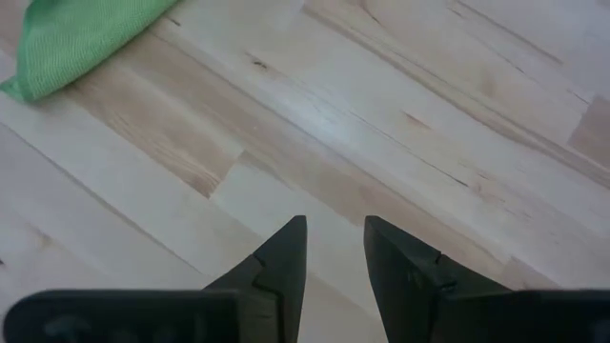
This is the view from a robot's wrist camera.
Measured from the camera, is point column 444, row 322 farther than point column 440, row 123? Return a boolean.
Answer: false
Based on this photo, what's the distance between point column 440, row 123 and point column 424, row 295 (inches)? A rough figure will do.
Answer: 7 in
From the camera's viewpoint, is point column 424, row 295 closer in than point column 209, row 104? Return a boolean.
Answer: true
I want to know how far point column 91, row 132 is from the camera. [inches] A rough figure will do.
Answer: 9 in
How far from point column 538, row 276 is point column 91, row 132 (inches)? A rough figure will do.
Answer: 13 in
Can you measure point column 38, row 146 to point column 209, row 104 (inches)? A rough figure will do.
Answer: 5 in
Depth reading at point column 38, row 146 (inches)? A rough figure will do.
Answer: 9 in
